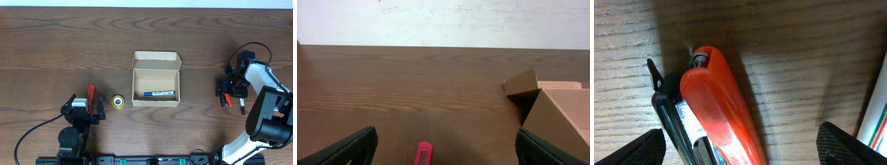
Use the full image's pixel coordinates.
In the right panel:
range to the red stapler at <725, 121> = 7 cm.
